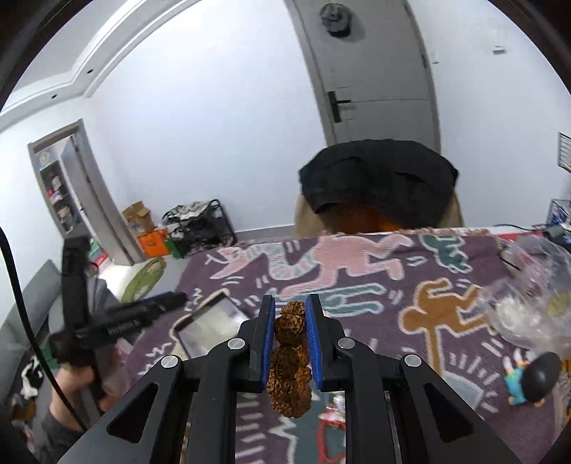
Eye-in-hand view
Tell me how far it is between the spot at (296, 128) and the spot at (388, 181).
Options: 3.7 feet | 2.0 feet
3.7 feet

Checking: how far is the spot at (374, 86) from my camera right now?
Options: 7.4 feet | 3.7 feet | 14.8 feet | 1.9 feet
3.7 feet

Say how far the spot at (374, 86) is from the spot at (142, 197).
Options: 1.4 feet | 4.6 feet | 2.6 feet | 8.2 feet
8.2 feet

Measure the straight-line distance from the spot at (258, 154) to the spot at (206, 254).
Options: 11.2 feet | 6.9 feet | 4.2 feet | 18.3 feet
4.2 feet

What's nearer the camera in this picture, the spot at (258, 154) or the spot at (388, 181)?
Options: the spot at (258, 154) | the spot at (388, 181)
the spot at (388, 181)

How much farther than the spot at (244, 80) is the spot at (142, 197) from the camera?
Options: 0.3 feet | 1.3 feet | 0.7 feet | 2.6 feet
2.6 feet

distance camera the spot at (206, 254)
Options: 3.2 feet | 1.9 feet
1.9 feet

